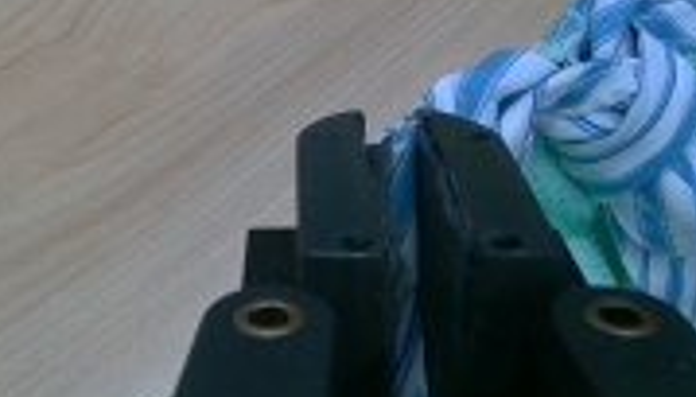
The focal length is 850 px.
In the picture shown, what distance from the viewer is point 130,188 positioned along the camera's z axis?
23.0 centimetres

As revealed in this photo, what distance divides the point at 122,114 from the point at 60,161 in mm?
22

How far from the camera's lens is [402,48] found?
258mm

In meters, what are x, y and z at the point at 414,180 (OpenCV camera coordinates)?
(0.007, -0.002, 0.098)

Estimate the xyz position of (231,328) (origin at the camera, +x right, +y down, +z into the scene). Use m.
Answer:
(-0.010, 0.011, 0.071)

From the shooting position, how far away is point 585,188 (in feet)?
0.45

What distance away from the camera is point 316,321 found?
0.07 m

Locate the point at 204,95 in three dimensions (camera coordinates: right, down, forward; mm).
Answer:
(-43, -30, 245)

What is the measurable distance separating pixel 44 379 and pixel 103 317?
20mm

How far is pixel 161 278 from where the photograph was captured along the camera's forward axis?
8.67 inches

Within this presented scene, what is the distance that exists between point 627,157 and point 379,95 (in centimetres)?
12.6

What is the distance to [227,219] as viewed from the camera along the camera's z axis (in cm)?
22.9

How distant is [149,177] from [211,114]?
26mm

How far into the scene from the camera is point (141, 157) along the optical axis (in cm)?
23.4

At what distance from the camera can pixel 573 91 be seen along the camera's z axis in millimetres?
120

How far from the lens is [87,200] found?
22.7 cm

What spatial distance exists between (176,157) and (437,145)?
0.508 ft

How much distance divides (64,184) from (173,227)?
0.108 feet
